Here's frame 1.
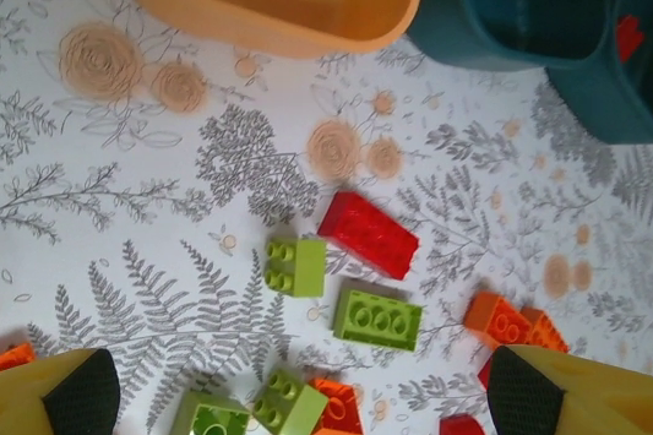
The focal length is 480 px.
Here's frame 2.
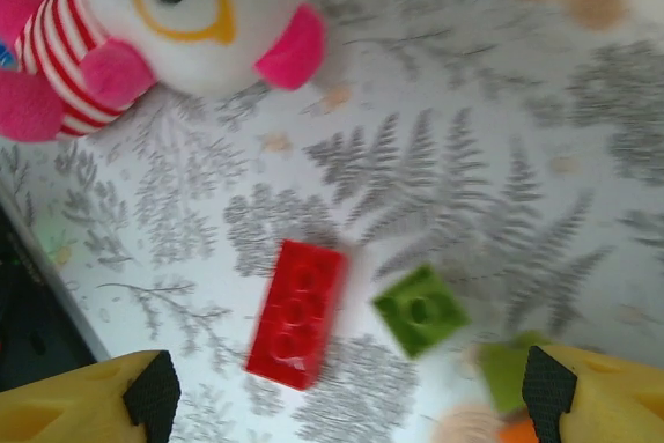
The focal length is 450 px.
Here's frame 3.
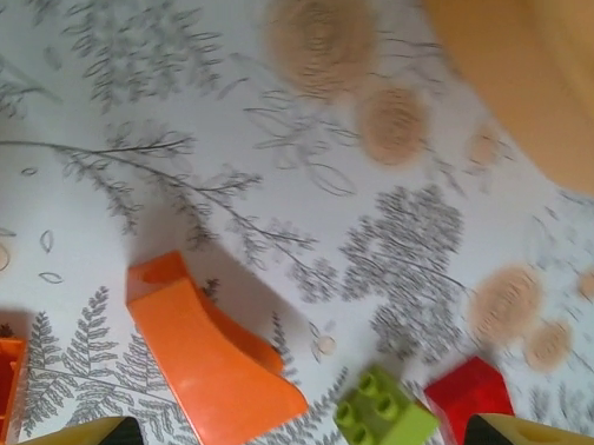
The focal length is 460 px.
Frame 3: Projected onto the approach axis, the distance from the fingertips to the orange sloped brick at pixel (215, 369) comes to 4.5 cm.
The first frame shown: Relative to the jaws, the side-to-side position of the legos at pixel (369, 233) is 4.5 cm right.
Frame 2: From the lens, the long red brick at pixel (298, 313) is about 21.0 cm away.
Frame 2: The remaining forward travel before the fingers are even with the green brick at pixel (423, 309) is 8.8 cm.
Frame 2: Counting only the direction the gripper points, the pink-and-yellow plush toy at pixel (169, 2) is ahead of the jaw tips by 15.5 cm.
